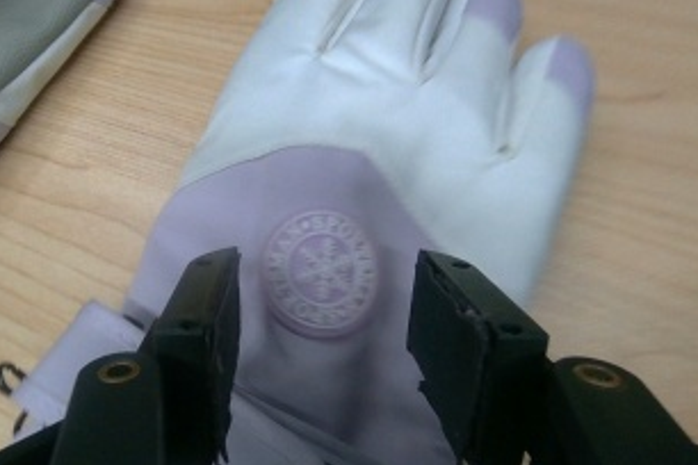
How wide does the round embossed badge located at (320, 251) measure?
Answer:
Around 0.9 in
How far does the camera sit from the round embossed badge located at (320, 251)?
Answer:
Around 3.9 in
